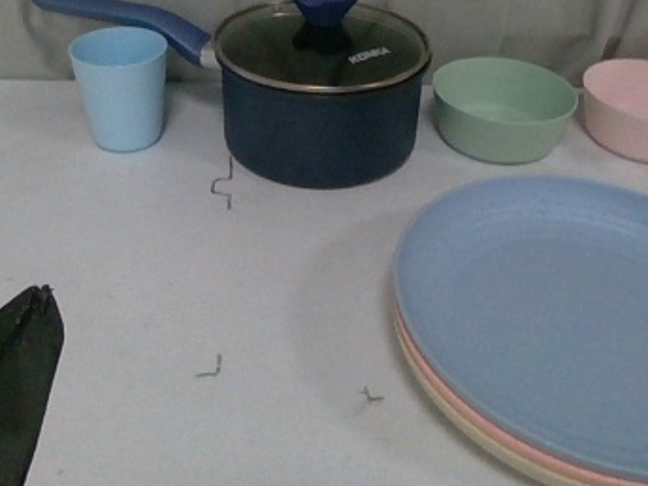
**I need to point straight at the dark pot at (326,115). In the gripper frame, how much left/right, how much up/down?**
right 0.9 inches and down 7.3 inches

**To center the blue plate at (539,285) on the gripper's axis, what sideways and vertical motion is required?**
right 6.0 inches and down 9.6 inches

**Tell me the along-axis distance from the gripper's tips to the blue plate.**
roughly 11.0 inches

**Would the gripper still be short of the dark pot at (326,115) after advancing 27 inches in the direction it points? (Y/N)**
N

